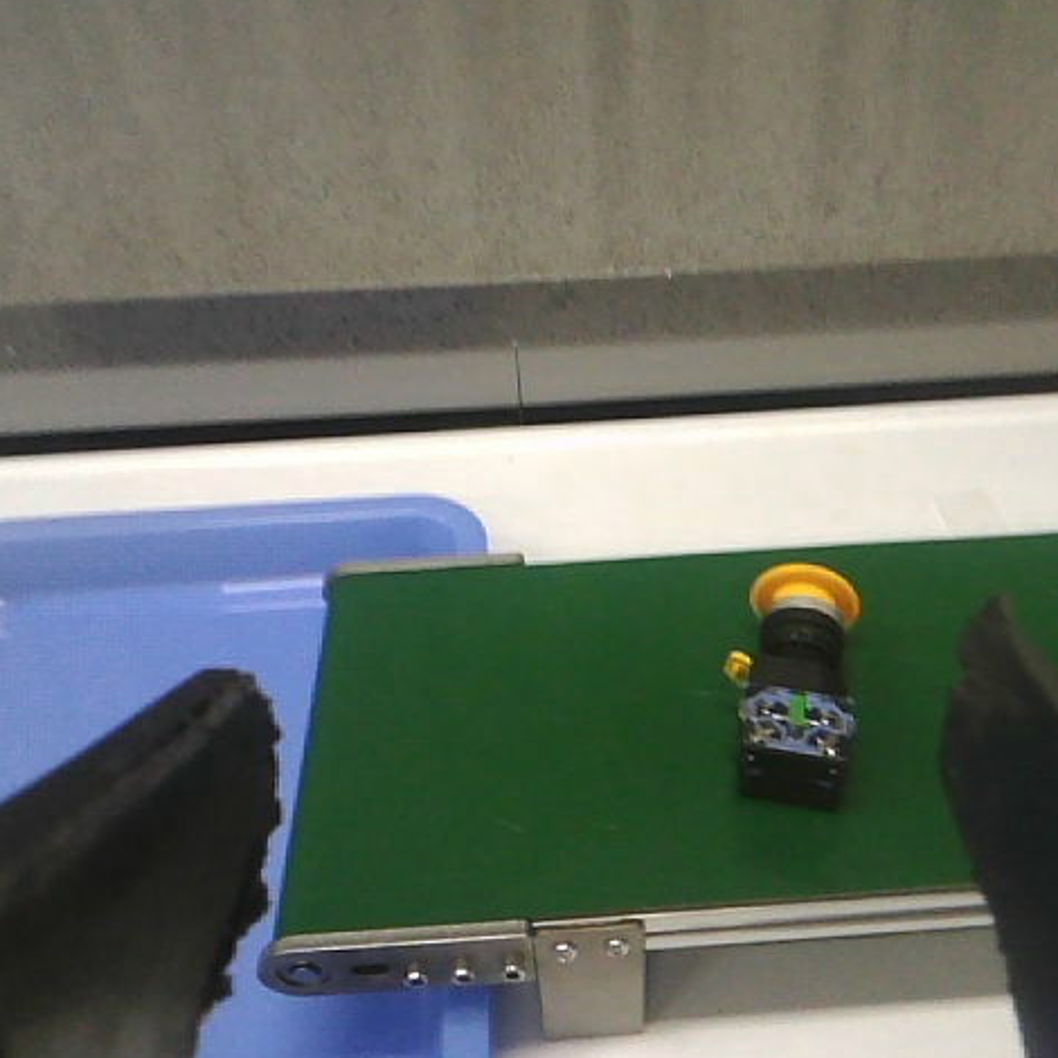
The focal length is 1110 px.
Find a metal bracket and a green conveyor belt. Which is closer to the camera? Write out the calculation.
Metal bracket: at (588, 960), depth ~ 34.3 cm
Green conveyor belt: at (523, 752), depth ~ 37.9 cm
Depths: 34.3 < 37.9
Closer to the camera: metal bracket
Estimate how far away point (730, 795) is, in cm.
36.7
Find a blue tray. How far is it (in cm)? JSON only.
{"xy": [37, 629], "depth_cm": 50.9}
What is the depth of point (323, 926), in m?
0.332
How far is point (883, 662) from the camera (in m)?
0.409
